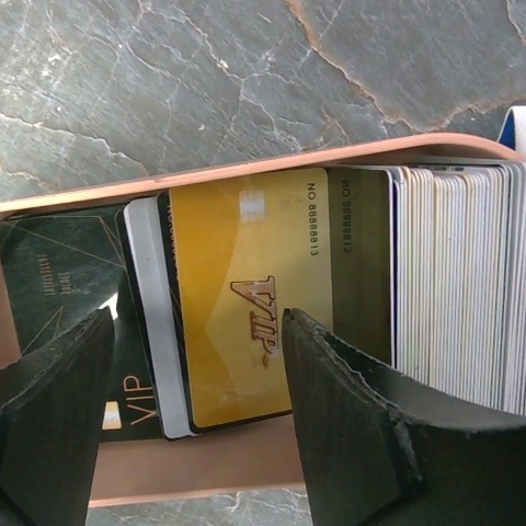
Seen from the wrist camera, the gold credit card at pixel x=250, y=221 is offset from the fingertips by 0.017 meters right.
From the end effector fingertips to the card holder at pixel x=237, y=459 it is 0.053 meters.
The along-axis distance from the fingertips to the gold credit card at pixel x=250, y=221 works out to 0.022 meters.
